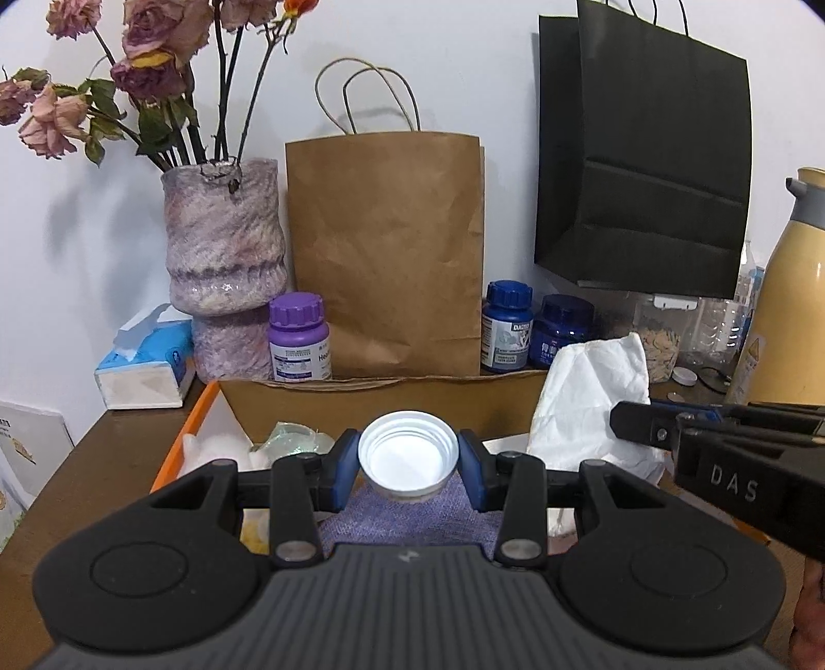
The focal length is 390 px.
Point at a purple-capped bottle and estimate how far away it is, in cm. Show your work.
Location: (299, 331)
Endpoints: (268, 339), (329, 334)
Size in the image = √((329 - 268)² + (339 - 334)²) = 61 px
Real size ≈ 5.9 cm
Distance = focal length · real size / size in the image = 390 · 5.9 / 61 = 37.7 cm
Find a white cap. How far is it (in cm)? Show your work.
Location: (408, 452)
Endpoints: (358, 456), (458, 456)
Size in the image = 458 - 358 = 100 px
Real size ≈ 3.5 cm
Distance = focal length · real size / size in the image = 390 · 3.5 / 100 = 13.7 cm
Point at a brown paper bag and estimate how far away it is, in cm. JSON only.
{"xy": [385, 210], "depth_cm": 35.7}
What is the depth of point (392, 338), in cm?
40.1
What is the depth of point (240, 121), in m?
0.364
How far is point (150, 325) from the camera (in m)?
0.358
